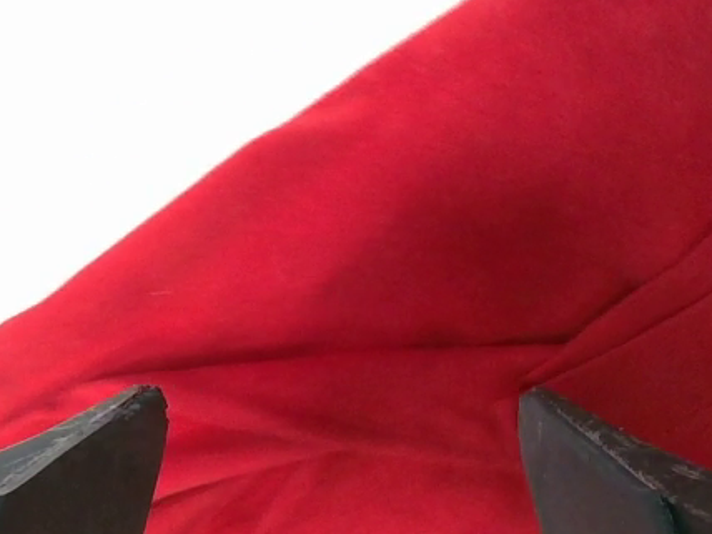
Prompt: Compute the depth of the surface at <478, 408> in camera coordinates.
A) 14.3 inches
B) 9.6 inches
C) 6.5 inches
D) 21.2 inches
Response: C

Prompt: Compute the depth of the surface at <10, 12> in camera coordinates.
A) 78.7 inches
B) 17.7 inches
C) 37.3 inches
D) 8.4 inches
Response: D

Prompt: Compute the depth of the surface at <140, 14> in camera coordinates.
A) 11.7 inches
B) 17.7 inches
C) 5.1 inches
D) 7.7 inches
Response: D

